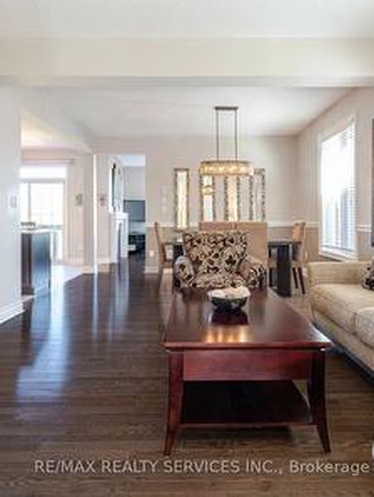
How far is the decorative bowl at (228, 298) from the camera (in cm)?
244.3
